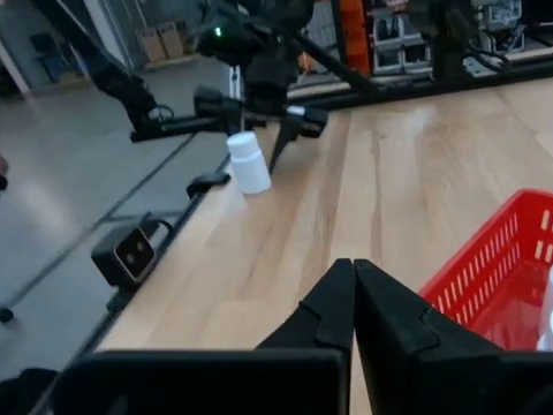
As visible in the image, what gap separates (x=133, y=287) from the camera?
1.215ft

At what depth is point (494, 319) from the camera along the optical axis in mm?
233

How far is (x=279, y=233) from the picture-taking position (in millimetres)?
393

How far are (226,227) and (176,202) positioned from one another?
85.46 inches

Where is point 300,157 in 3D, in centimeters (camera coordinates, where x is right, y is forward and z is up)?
(3.6, 54.7, 7.3)

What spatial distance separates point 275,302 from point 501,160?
0.301 meters

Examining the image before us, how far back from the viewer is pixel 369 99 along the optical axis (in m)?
0.664

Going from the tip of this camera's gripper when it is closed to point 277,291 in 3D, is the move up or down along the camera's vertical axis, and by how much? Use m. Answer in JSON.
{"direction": "down", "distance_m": 0.052}

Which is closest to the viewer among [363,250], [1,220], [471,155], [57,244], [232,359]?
[232,359]

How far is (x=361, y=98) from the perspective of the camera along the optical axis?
667 millimetres

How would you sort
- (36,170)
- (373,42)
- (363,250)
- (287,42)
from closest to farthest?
(363,250), (287,42), (373,42), (36,170)

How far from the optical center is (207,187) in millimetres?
536

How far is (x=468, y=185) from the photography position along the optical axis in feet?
1.236

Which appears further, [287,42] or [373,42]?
[373,42]

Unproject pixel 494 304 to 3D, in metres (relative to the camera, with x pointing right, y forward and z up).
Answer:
(0.151, 0.243, -0.068)

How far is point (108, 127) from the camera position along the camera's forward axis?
4.675 m

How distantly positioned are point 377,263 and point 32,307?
81.60 inches

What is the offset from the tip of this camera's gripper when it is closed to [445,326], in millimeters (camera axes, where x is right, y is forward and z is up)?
(8, -45, -1)

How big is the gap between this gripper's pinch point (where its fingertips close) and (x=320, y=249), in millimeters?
246

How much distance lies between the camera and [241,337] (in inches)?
11.32

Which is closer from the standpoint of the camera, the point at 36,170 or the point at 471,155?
the point at 471,155

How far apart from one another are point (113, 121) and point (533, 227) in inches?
205.75

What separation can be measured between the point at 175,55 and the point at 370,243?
6.169 m

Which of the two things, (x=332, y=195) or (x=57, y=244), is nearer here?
(x=332, y=195)

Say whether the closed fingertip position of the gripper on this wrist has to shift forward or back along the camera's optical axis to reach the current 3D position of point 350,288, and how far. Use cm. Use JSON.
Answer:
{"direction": "back", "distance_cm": 2.6}

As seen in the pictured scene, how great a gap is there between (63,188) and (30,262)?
1126 mm

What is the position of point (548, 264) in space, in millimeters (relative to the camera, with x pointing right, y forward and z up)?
(199, 252, -42)
